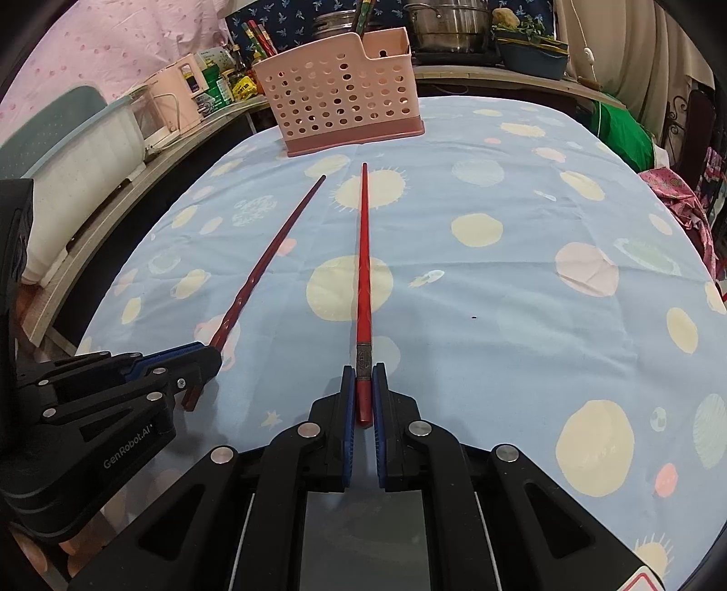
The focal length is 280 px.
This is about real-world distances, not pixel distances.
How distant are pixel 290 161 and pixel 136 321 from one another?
0.264 meters

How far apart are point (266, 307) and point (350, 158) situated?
7.92 inches

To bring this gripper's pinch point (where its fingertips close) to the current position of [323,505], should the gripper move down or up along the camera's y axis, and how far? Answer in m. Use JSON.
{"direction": "down", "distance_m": 0.050}

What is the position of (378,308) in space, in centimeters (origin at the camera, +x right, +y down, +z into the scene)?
(0.7, 0.2, 15.5)

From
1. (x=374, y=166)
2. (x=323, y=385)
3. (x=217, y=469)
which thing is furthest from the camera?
(x=374, y=166)

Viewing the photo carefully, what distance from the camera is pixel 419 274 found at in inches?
6.39

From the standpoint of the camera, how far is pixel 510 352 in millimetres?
121

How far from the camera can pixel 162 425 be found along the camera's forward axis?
73 millimetres

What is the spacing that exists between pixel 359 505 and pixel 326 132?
1.218ft

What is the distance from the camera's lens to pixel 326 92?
25.9cm

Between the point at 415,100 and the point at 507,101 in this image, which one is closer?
the point at 415,100

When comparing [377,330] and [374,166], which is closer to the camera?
[377,330]

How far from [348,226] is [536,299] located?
0.140m

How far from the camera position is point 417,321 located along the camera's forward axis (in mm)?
144

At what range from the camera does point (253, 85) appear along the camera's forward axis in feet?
2.599

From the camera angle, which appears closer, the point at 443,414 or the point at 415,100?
the point at 443,414

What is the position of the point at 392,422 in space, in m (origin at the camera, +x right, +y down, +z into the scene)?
(0.008, 0.034, 0.078)

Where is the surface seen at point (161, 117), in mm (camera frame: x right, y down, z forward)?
(-571, -529, 496)

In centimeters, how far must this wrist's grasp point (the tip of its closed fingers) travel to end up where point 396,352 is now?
2.1

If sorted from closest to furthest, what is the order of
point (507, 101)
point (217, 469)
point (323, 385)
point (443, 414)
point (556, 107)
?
point (217, 469) < point (443, 414) < point (323, 385) < point (507, 101) < point (556, 107)

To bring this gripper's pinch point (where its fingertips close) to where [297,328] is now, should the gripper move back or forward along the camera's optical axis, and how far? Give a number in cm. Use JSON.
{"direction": "forward", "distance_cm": 2.9}

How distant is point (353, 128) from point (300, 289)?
0.242m

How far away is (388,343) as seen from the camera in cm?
14.1

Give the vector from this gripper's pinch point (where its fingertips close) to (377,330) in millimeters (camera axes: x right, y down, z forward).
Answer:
(5, -23, 17)

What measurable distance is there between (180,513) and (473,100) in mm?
597

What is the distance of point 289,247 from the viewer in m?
0.206

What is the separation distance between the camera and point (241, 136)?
65.9 centimetres
